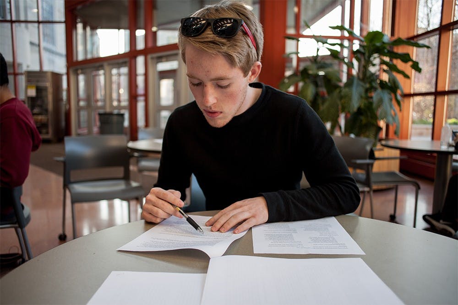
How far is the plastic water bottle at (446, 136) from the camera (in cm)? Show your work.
Endpoints: (447, 123), (445, 146)
True size ≈ 18.7 cm
Apparent size = √((447 - 445)² + (146 - 123)²) = 23 px
Focal length ≈ 330 px
Distance from the camera = focal length × true size / apparent size = 330 × 18.7 / 23 = 268.3 cm
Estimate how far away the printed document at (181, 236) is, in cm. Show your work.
Endpoints: (117, 249), (245, 232)
True size ≈ 29.4 cm
Apparent size = √((245 - 117)² + (249 - 232)²) = 129 px
Distance from the camera = focal length × true size / apparent size = 330 × 29.4 / 129 = 75.2 cm
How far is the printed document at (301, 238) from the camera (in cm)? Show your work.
Endpoints: (252, 243), (358, 244)
True size ≈ 24.3 cm
Apparent size = √((358 - 252)² + (244 - 243)²) = 106 px
Distance from the camera = focal length × true size / apparent size = 330 × 24.3 / 106 = 75.7 cm
